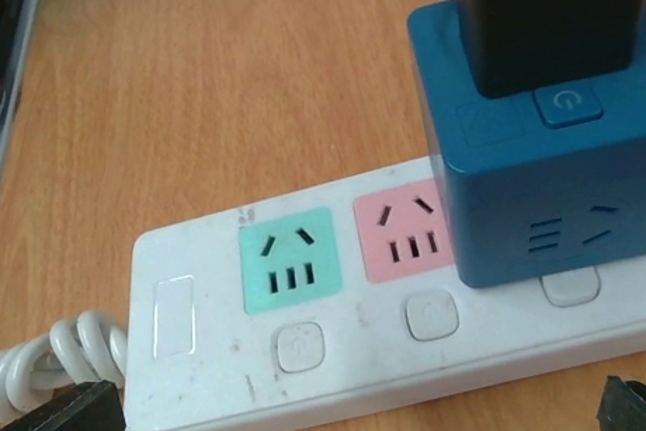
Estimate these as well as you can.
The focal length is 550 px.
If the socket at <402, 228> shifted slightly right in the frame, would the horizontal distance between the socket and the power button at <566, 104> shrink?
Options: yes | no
yes
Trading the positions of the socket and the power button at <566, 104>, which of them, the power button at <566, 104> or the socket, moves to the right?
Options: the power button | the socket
the socket
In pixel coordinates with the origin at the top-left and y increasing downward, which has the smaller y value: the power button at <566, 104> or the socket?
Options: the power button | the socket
the power button
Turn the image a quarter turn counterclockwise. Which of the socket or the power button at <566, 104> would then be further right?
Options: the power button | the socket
the socket
